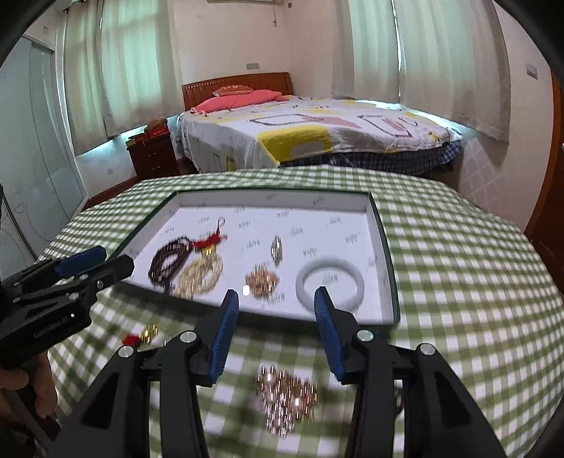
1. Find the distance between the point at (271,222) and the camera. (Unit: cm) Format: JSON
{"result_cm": 31.3}
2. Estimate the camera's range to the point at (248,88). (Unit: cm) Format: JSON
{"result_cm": 193.0}
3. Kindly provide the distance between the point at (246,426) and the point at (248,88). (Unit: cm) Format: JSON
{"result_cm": 246.3}
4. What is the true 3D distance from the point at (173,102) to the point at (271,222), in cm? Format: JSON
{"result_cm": 233.8}
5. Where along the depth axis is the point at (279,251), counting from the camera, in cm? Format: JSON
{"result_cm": 26.2}
